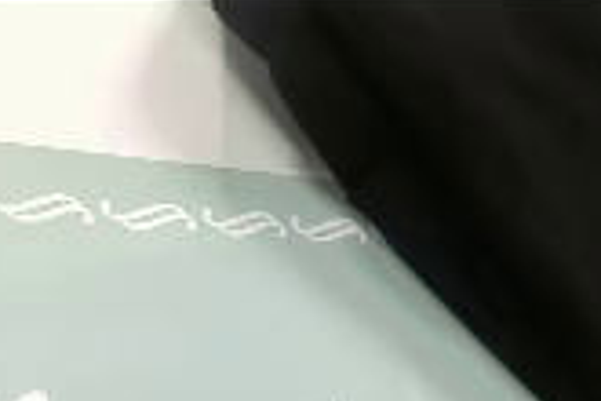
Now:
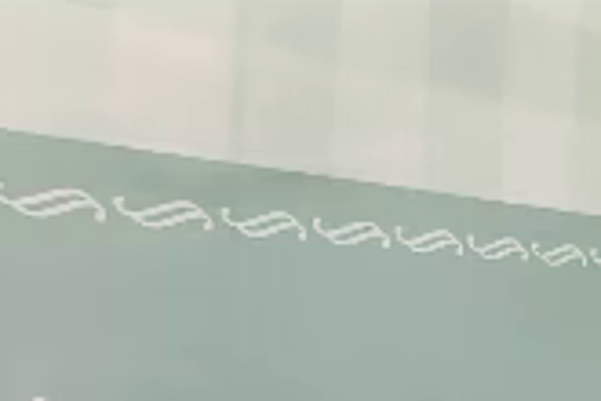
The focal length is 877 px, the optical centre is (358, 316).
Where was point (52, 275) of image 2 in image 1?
[44, 276]
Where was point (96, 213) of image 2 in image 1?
[85, 216]
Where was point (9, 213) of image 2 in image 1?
[1, 219]
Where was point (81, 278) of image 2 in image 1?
[72, 279]
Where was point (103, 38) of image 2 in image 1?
[85, 53]
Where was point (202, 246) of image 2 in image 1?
[185, 245]
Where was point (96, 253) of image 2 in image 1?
[85, 254]
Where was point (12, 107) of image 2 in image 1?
[2, 120]
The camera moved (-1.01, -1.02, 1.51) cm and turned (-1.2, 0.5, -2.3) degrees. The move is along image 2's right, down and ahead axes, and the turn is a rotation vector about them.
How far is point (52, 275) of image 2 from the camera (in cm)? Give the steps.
In image 1: (44, 276)
Lens distortion: small
Corrected for the turn = (44, 276) rotated by (1.2, -0.5, 2.3) degrees = (37, 245)
Parallax in y = 245 − 275 = -30 px
Pixels from centre = 245 − 316 = -71 px
Depth = (focal length × move down − pixels from centre × move ahead) / parallax = (877 × (-1.02) − (-71) × 1.51) / (-30) = (-894.54 − (-107.21)) / (-30) = -787.33 / (-30) = 26.2 cm
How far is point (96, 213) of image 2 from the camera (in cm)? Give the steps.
In image 1: (85, 216)
Lens distortion: small
Corrected for the turn = (85, 216) rotated by (1.2, -0.5, 2.3) degrees = (80, 186)
Parallax in y = 186 − 213 = -27 px
Pixels from centre = 186 − 316 = -130 px
Depth = (focal length × move down − pixels from centre × move ahead) / parallax = (877 × (-1.02) − (-130) × 1.51) / (-27) = (-894.54 − (-196.3)) / (-27) = -698.24 / (-27) = 25.9 cm
